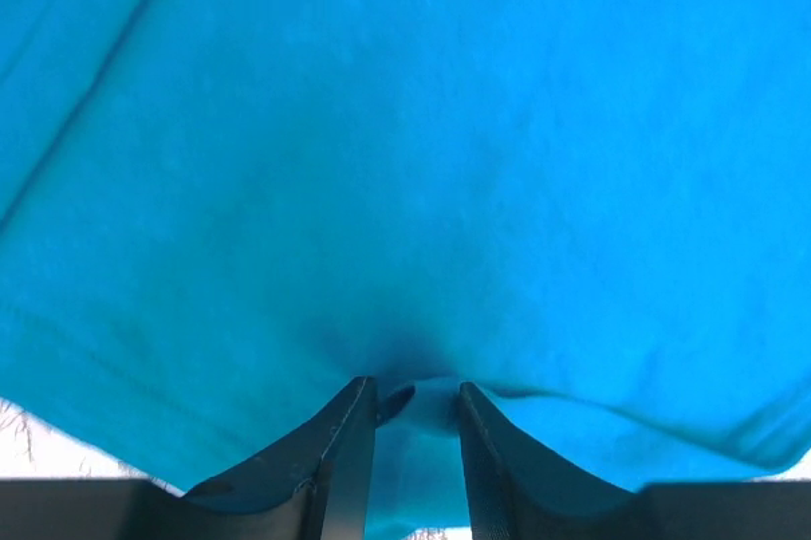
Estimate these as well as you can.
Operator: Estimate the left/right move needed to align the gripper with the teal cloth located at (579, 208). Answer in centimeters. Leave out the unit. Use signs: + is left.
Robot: -4.2
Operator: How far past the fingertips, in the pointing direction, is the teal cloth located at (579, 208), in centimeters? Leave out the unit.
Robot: 2.7
